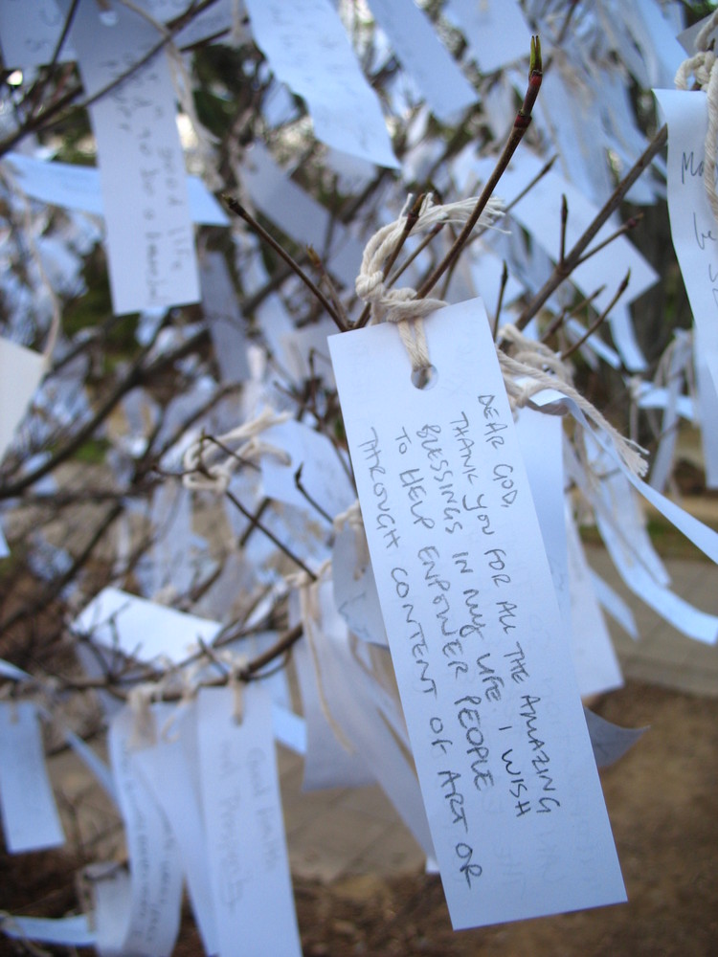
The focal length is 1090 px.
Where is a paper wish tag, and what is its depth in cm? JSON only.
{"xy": [473, 625], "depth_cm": 25.0}
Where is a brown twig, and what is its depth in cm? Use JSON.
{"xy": [497, 172], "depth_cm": 24.5}
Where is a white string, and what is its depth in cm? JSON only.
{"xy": [310, 635], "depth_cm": 35.6}
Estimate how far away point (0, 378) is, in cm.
39.6
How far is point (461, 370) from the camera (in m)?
0.261
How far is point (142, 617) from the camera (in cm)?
44.0
